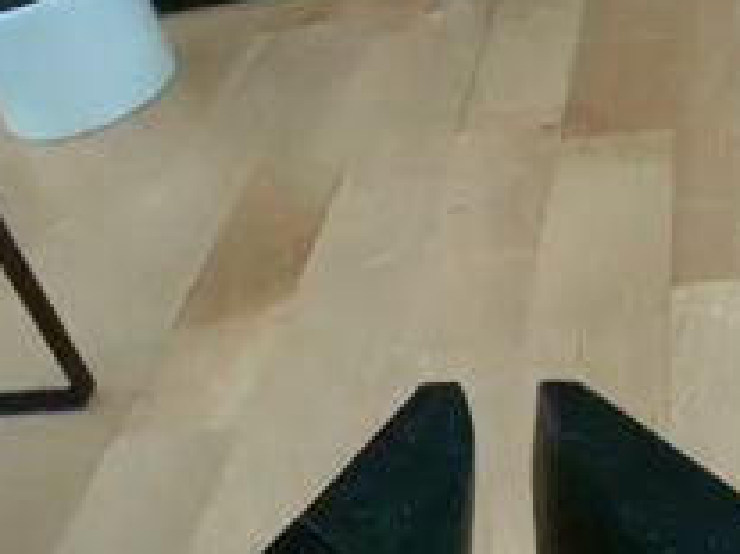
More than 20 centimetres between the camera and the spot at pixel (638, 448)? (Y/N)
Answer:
N
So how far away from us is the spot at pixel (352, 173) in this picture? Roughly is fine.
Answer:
52 centimetres
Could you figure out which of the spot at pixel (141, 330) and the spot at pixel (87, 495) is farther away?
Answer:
The spot at pixel (141, 330)
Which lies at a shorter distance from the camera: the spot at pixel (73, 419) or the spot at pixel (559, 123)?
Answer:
The spot at pixel (73, 419)
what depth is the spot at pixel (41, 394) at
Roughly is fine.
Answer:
45 centimetres
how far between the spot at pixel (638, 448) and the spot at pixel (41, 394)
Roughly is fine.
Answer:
39 centimetres
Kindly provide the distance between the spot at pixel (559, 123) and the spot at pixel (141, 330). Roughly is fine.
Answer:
20 centimetres
